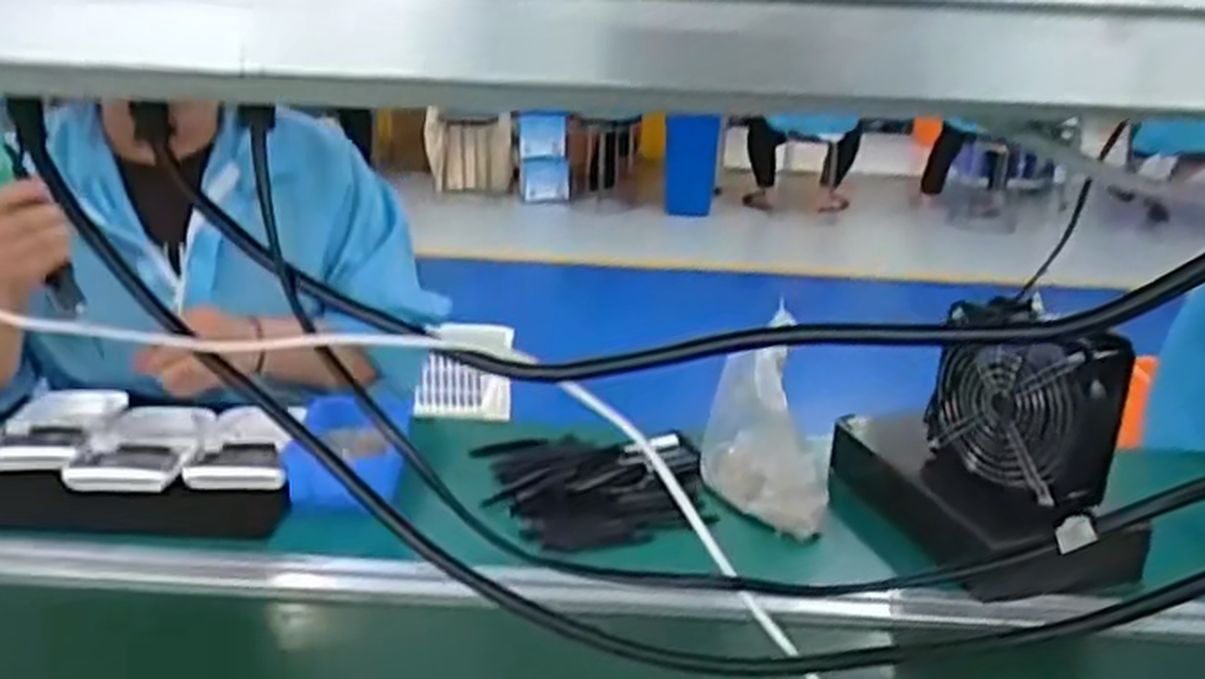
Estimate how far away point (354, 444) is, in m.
0.925
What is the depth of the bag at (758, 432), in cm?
89.0
